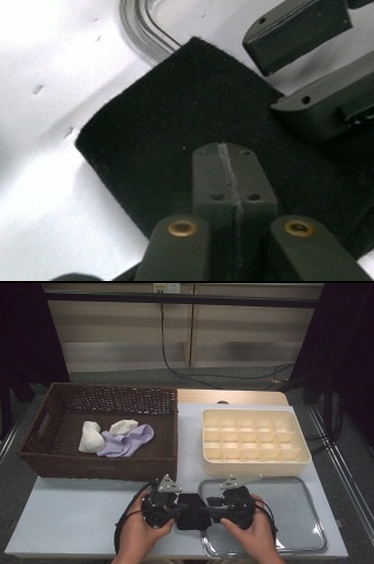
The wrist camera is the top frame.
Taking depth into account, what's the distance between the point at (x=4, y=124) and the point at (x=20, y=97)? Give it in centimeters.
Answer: 1.3 cm
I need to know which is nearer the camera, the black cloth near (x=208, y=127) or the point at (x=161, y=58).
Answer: the black cloth near (x=208, y=127)
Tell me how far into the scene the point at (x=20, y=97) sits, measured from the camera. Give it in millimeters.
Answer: 134 mm
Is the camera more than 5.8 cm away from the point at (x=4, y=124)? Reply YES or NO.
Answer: YES
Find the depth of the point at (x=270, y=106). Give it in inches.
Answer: 4.7 in
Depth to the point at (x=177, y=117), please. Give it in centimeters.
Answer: 10.4 cm
